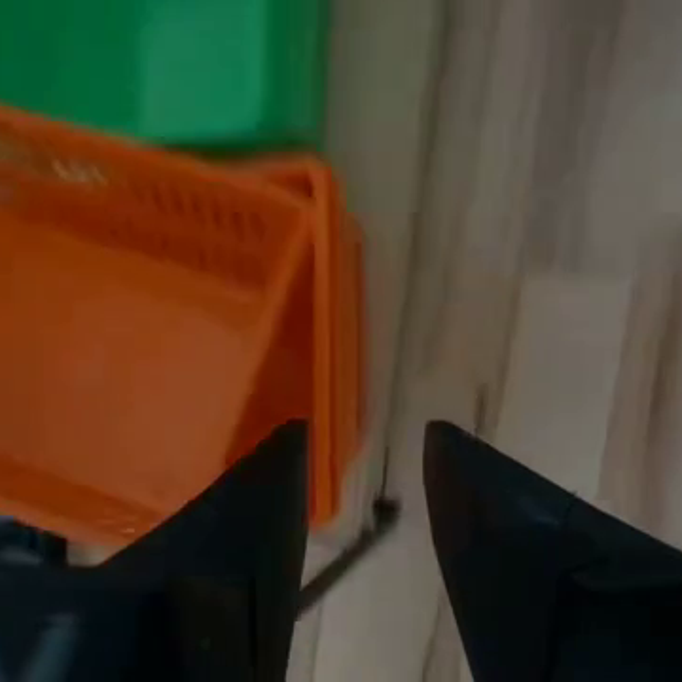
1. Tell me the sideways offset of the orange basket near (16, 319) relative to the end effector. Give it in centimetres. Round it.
Left by 13 cm
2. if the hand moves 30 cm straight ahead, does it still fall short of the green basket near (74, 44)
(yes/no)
No
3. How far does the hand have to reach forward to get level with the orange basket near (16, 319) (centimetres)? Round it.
13 cm
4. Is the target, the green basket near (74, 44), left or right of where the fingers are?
Left
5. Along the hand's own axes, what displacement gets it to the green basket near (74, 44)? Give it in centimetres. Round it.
Left by 12 cm, up by 9 cm, forward by 21 cm
